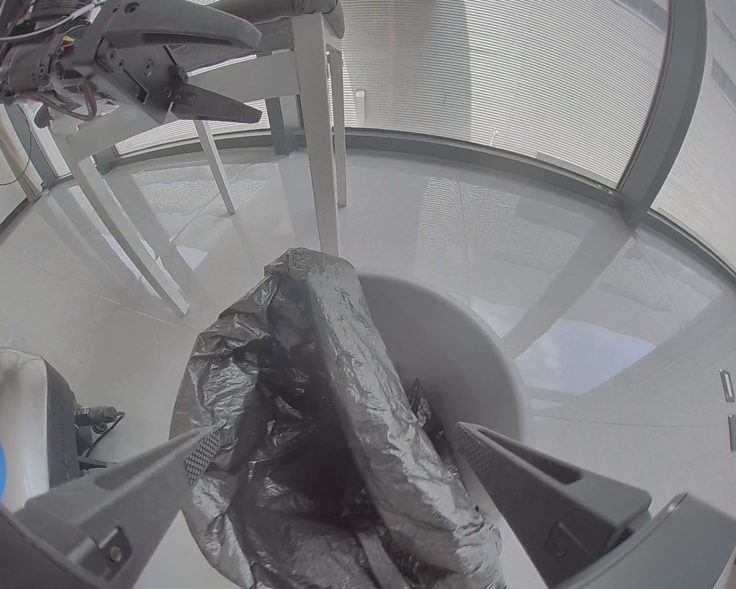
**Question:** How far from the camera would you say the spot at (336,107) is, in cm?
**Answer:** 48.2

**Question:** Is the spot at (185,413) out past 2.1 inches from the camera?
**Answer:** yes

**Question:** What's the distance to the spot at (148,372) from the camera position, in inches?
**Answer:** 13.8

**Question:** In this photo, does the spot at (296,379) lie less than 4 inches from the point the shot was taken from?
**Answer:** no

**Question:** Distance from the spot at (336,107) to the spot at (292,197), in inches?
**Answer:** 11.8

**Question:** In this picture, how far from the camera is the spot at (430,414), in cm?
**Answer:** 20.8

